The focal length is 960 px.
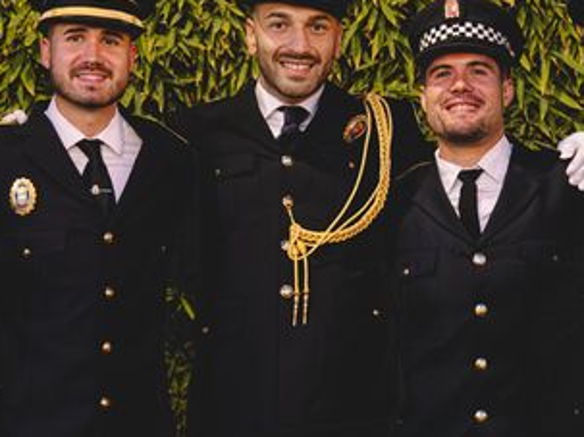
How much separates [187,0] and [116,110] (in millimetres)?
820

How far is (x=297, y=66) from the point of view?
10.4ft

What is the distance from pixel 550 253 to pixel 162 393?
51.3 inches

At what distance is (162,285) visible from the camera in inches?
123

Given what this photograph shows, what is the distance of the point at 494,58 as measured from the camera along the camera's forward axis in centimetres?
313

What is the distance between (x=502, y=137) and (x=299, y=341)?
0.95m

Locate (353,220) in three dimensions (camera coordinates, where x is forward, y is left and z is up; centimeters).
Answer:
(314, -20, -1)

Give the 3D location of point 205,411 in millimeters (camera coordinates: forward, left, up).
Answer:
(3071, 279, -619)

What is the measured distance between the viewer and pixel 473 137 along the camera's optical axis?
3076 mm

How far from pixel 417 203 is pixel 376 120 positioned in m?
0.37

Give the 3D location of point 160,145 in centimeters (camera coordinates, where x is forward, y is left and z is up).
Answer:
(314, 43, 24)

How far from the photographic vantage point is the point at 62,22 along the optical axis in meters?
3.08

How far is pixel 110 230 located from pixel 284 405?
30.2 inches

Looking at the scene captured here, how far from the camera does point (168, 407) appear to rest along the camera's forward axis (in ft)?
10.1

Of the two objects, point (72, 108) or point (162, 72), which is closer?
point (72, 108)

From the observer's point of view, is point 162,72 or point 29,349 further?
point 162,72

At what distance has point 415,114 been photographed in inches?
147

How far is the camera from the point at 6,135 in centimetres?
308

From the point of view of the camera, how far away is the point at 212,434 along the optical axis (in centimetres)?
304

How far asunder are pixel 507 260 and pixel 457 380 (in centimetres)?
40
